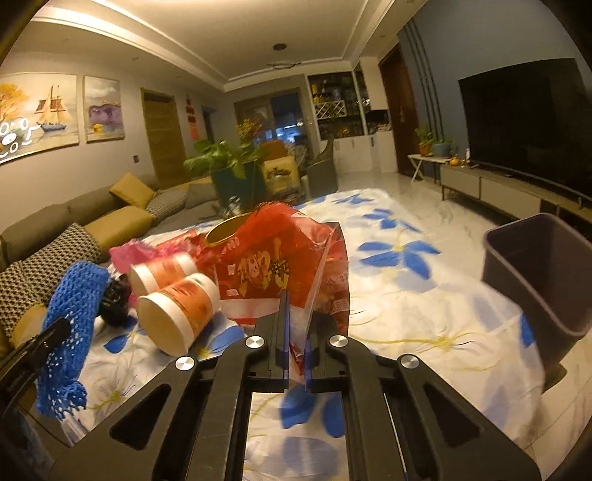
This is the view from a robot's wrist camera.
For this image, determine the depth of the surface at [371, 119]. Approximately 161.1 inches
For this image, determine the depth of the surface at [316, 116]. Approximately 176.2 inches
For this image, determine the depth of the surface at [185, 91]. Approximately 125.4 inches
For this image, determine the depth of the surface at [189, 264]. Approximately 10.5 inches
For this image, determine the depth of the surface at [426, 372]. Approximately 2.2 inches
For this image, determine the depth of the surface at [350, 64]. Approximately 149.6 inches
